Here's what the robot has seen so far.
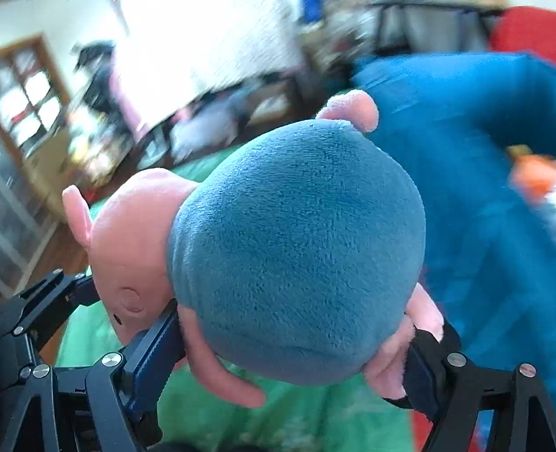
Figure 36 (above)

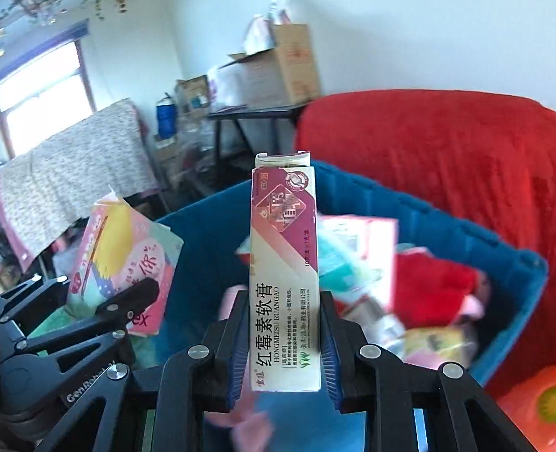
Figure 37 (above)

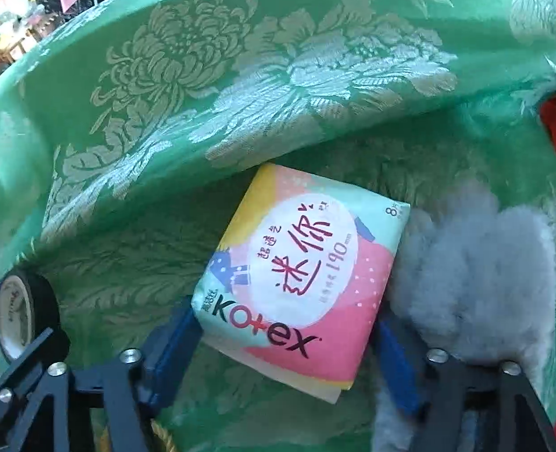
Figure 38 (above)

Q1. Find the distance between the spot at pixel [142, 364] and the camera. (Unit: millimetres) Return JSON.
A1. {"estimate_mm": 76}

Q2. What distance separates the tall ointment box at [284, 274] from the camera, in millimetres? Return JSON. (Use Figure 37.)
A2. {"estimate_mm": 109}

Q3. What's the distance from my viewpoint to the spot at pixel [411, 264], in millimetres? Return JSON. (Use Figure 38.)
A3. {"estimate_mm": 117}

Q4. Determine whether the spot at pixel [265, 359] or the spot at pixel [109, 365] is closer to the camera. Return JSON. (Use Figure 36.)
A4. {"estimate": "spot at pixel [109, 365]"}

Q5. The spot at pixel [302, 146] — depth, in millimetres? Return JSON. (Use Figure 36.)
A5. {"estimate_mm": 86}

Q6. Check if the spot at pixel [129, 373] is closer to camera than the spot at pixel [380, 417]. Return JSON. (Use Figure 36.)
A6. {"estimate": true}

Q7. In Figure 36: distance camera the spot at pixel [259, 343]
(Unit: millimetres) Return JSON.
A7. {"estimate_mm": 86}

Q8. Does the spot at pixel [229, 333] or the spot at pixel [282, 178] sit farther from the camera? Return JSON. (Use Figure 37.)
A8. {"estimate": "spot at pixel [282, 178]"}

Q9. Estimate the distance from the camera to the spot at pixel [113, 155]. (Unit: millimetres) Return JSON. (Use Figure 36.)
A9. {"estimate_mm": 2206}

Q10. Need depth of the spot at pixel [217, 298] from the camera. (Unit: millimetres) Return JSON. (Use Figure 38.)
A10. {"estimate_mm": 109}

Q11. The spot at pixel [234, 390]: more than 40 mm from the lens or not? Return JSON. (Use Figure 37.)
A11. {"estimate": true}

